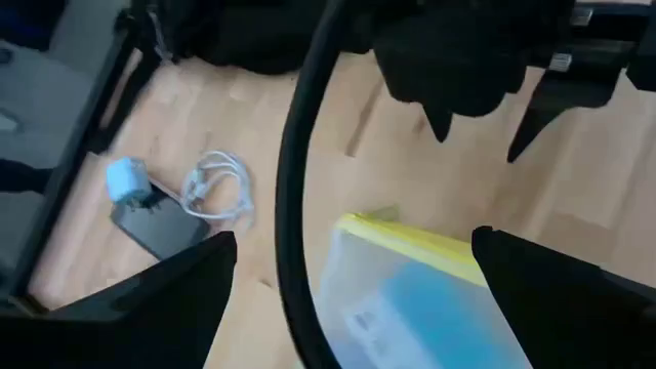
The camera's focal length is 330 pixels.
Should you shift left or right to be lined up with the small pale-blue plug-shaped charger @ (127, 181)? Confirmed: left.
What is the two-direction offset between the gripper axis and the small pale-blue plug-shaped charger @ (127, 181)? It's 24.8 cm to the left and 6.9 cm down in the gripper's frame.
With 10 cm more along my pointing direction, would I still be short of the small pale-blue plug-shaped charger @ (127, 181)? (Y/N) Y
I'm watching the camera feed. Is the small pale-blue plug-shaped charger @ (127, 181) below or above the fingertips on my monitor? The small pale-blue plug-shaped charger @ (127, 181) appears above the fingertips in the photo.
